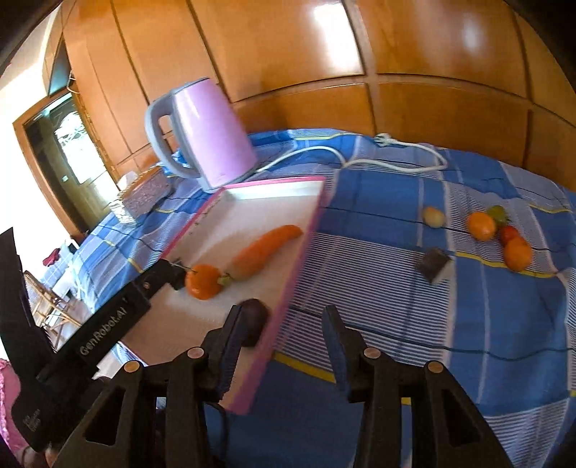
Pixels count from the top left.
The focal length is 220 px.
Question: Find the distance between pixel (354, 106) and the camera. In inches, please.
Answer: 15.6 inches

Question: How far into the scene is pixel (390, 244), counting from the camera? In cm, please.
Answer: 22.5 centimeters

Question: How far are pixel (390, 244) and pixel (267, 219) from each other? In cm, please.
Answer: 16.6 centimeters

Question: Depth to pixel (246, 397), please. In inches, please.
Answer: 5.2 inches

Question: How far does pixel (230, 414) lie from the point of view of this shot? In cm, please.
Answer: 13.6 centimeters

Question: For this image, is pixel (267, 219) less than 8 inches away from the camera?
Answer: no

